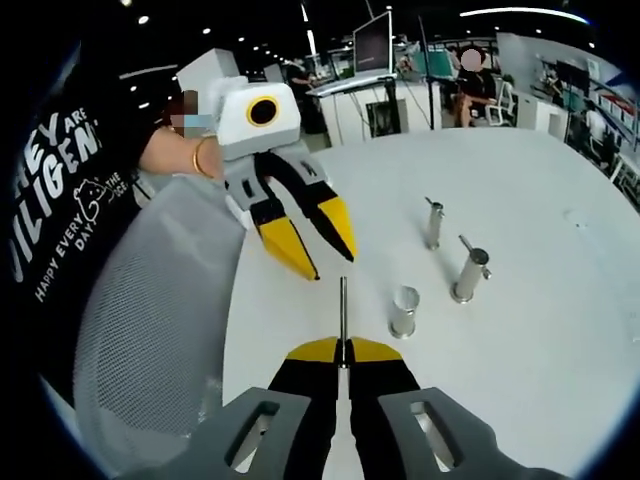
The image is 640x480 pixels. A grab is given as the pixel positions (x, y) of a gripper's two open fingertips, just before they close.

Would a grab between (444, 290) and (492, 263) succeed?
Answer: Yes

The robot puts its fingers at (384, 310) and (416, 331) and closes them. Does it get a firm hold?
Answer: Yes

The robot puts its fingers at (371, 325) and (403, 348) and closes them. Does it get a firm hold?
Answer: No

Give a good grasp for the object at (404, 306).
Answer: [[372, 297], [439, 331]]

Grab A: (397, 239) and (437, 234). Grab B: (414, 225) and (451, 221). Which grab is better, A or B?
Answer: B

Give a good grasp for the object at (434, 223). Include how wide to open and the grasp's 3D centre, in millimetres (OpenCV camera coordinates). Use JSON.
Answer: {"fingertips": [[415, 229], [451, 222]], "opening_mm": 46, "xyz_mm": [114, -20, 223]}

